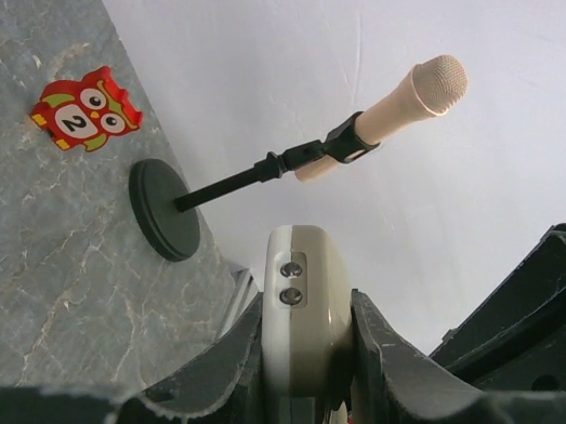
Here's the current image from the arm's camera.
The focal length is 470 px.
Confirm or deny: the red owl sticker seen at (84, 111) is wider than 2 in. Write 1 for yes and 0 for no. 1
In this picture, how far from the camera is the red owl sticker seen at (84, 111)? About 0.352 m.
